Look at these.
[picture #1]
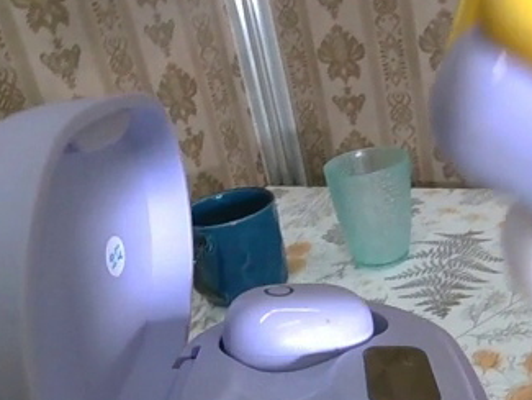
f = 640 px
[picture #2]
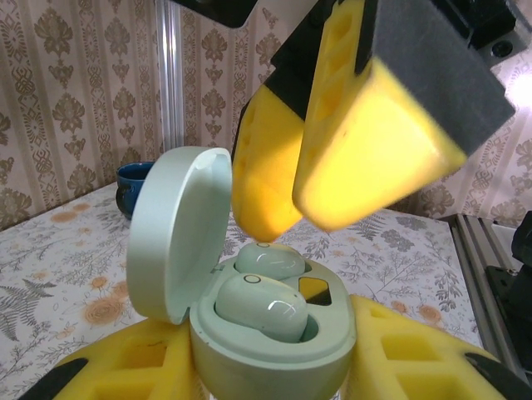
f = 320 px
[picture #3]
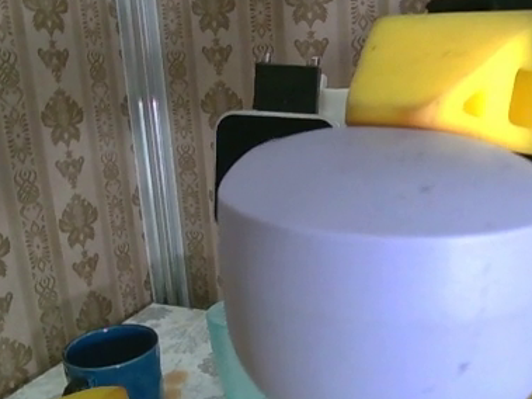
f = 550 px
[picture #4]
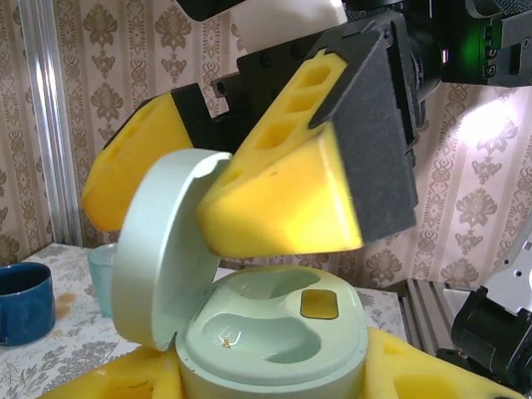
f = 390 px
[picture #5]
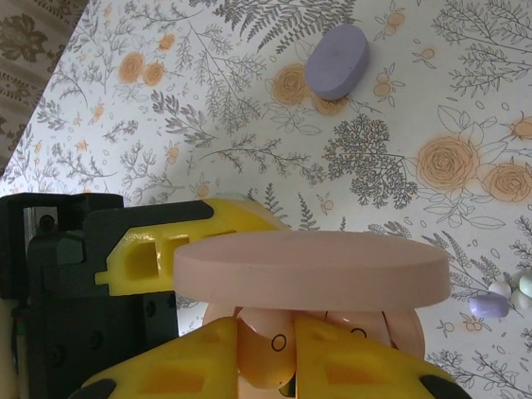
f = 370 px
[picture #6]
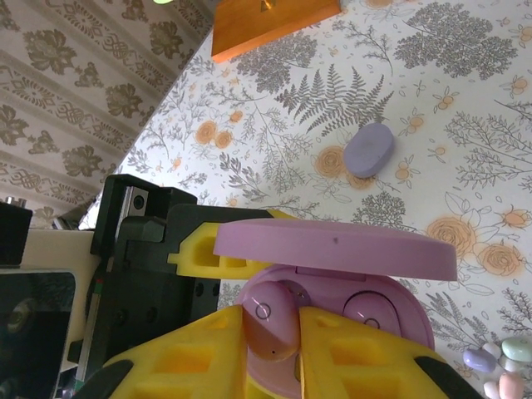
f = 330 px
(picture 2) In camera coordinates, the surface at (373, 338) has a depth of 6.6 cm.
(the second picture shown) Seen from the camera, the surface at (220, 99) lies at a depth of 81.3 cm.
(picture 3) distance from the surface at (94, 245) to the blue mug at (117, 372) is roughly 30.1 cm
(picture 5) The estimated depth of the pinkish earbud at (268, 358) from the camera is 8.3 cm.
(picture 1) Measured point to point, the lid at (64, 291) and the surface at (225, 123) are 78.9 cm apart.
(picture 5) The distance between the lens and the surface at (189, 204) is 10.9 cm.
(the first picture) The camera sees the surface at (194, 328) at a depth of 55.7 cm.
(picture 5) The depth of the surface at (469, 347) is 24.2 cm.
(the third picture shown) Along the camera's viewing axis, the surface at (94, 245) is 77.0 cm out.
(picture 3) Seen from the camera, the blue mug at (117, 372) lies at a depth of 50.2 cm.
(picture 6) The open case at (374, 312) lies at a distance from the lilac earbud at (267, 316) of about 2.9 cm.
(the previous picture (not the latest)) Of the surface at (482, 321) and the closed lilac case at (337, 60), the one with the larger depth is the closed lilac case at (337, 60).
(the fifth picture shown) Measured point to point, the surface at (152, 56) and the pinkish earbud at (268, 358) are 41.4 cm apart.
